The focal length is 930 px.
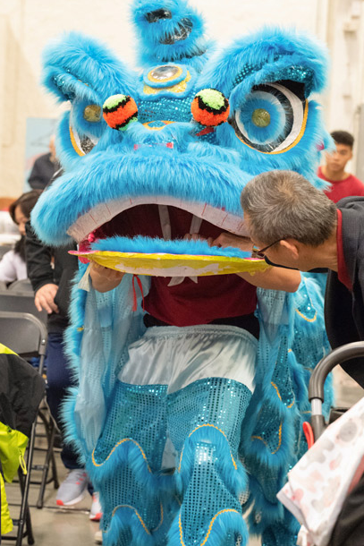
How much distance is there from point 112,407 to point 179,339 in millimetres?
342

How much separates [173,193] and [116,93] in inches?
21.2

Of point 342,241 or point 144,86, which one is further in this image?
point 144,86

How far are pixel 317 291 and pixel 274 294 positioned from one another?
1.88ft

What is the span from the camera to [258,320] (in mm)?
3113

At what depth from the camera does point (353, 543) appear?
1.57 m

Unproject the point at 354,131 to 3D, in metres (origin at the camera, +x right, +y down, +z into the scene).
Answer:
(2.11, -1.73, 11.34)

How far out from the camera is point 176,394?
297 cm

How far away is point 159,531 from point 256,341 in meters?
0.72

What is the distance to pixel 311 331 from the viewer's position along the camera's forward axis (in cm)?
340

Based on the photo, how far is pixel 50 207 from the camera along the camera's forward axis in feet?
9.00

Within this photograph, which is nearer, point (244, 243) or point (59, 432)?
point (244, 243)

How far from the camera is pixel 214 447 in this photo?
9.03 feet

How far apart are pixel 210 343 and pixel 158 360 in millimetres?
198

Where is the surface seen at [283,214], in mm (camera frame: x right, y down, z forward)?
(227, -131, 2072)

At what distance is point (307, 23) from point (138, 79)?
10468mm

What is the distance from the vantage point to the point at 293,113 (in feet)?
9.69

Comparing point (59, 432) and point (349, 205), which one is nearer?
point (349, 205)

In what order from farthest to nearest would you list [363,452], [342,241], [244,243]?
[244,243]
[342,241]
[363,452]

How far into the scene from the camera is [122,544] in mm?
3123

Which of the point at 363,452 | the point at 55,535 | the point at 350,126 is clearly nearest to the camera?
the point at 363,452

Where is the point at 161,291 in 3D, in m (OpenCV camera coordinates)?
(-0.07, 0.06, 3.09)

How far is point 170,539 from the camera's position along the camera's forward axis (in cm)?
279
